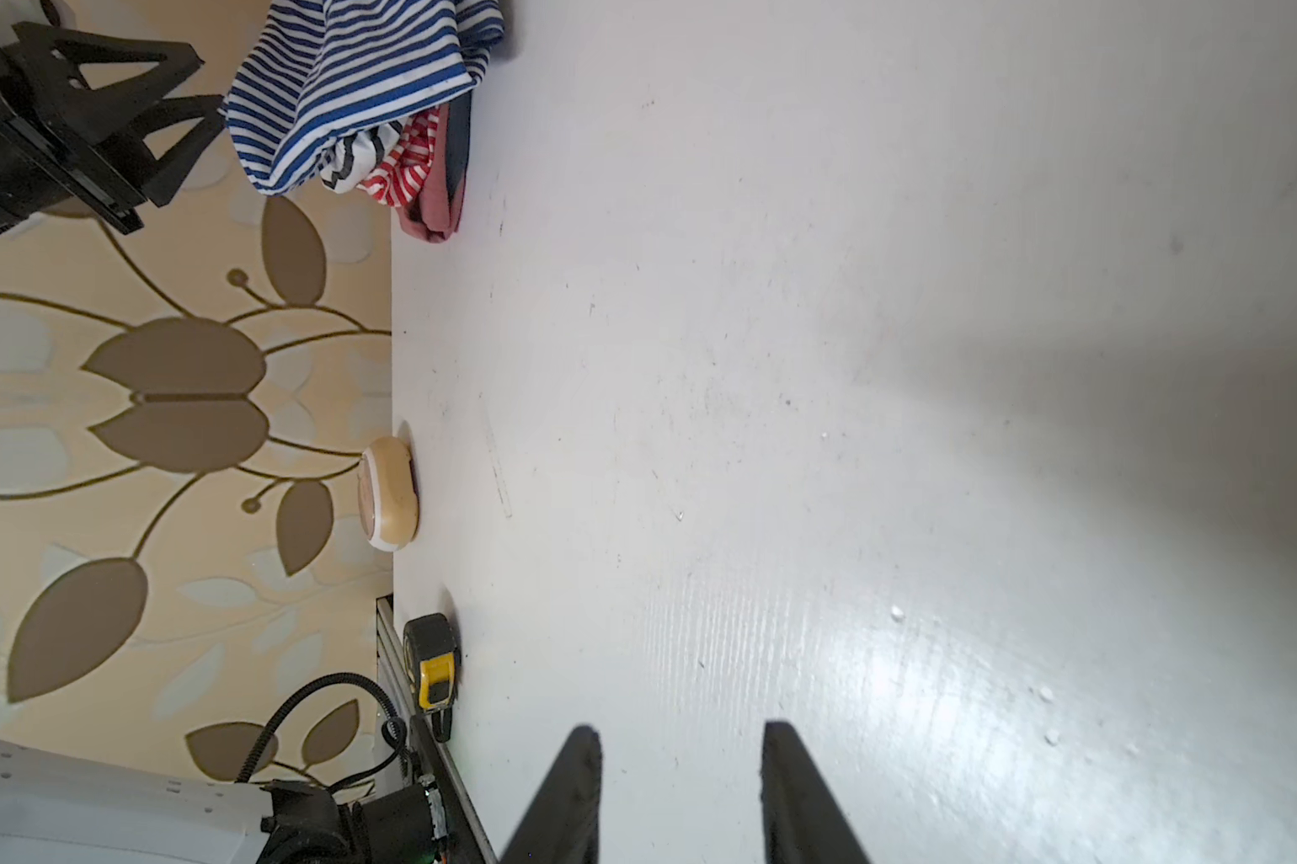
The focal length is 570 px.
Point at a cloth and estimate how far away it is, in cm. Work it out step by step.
Pixel: (398, 178)
Endpoints: (379, 201), (437, 128)
Size in pixels = √((437 - 379)² + (201 - 128)²) = 93 px
Physical size ≈ 6.2 cm
Depth = focal length × physical size / size in pixels = 570 × 6.2 / 93 = 38.0 cm
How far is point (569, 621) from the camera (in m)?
0.29
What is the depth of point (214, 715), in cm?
68.5
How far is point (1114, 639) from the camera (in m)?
0.11
